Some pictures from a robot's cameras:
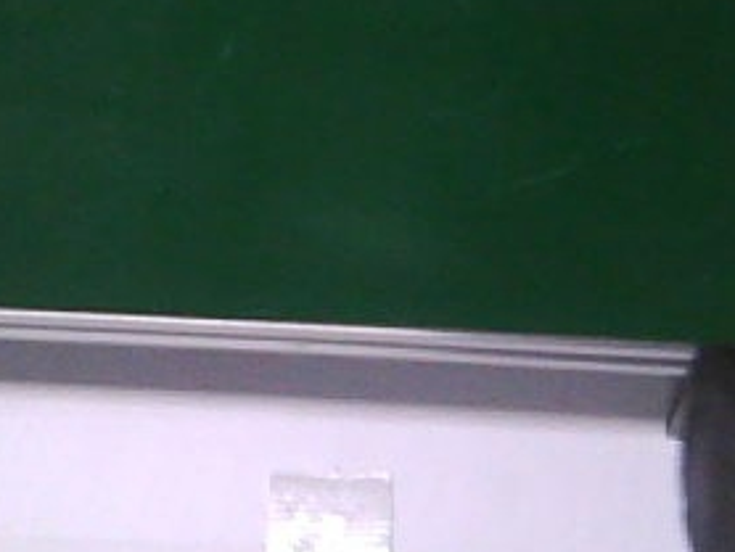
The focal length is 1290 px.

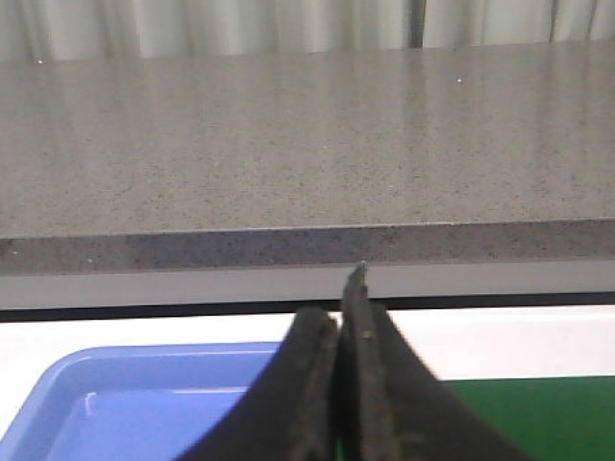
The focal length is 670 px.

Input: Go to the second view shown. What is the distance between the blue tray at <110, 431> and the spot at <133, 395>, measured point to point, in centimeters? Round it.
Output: 4 cm
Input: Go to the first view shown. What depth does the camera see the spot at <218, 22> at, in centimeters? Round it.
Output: 29 cm
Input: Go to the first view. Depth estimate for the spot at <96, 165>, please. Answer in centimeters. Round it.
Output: 28 cm
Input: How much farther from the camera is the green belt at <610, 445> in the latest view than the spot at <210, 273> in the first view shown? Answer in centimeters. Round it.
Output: 12 cm
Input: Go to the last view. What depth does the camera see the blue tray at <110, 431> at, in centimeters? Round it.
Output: 52 cm
